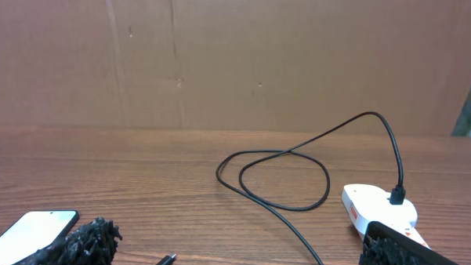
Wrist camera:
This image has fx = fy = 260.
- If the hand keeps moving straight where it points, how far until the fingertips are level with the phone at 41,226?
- 18.4cm
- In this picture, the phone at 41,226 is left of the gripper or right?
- left
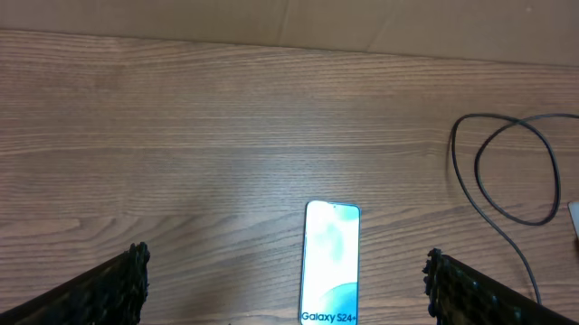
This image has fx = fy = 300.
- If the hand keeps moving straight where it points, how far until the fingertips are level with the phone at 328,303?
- 18.6cm
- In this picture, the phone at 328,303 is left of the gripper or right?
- right
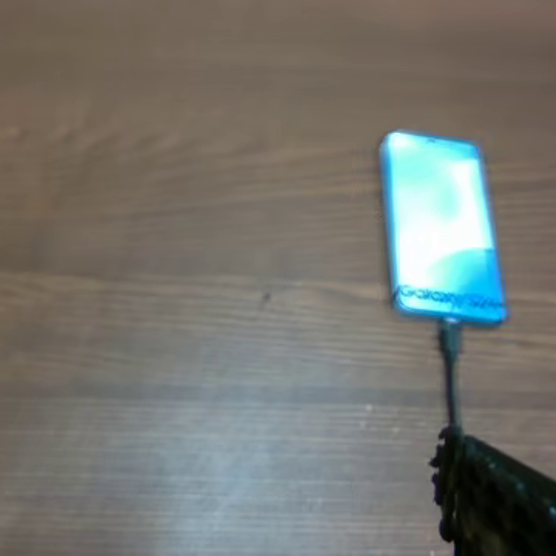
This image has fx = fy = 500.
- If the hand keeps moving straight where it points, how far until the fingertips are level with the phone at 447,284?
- 23.0cm
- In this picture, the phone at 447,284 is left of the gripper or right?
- right
